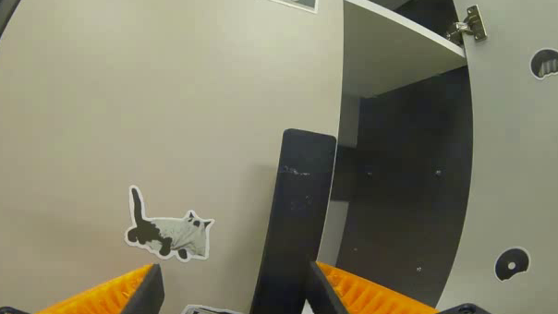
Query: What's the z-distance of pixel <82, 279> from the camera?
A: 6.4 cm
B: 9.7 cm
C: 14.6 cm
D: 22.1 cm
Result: C
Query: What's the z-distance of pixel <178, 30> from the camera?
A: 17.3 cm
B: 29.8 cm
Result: A
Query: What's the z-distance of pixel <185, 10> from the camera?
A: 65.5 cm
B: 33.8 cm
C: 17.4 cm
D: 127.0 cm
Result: C
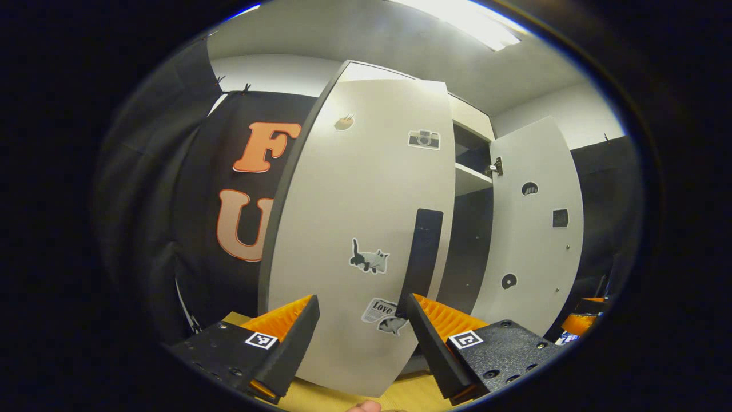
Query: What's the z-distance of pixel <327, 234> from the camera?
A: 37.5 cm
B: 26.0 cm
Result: B
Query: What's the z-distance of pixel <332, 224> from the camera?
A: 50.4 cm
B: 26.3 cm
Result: B
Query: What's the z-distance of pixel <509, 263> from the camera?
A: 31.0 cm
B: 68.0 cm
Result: A
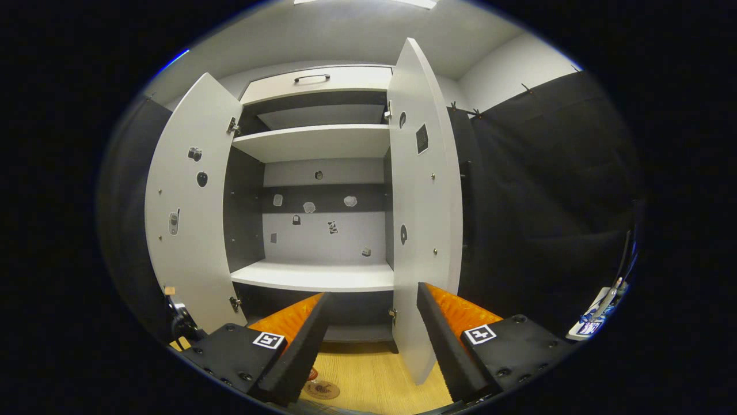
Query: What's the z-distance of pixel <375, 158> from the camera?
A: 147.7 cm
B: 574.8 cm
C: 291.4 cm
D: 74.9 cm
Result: D
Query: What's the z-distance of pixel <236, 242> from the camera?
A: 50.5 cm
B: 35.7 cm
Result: A
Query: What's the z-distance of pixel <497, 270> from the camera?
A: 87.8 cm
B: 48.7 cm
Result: A
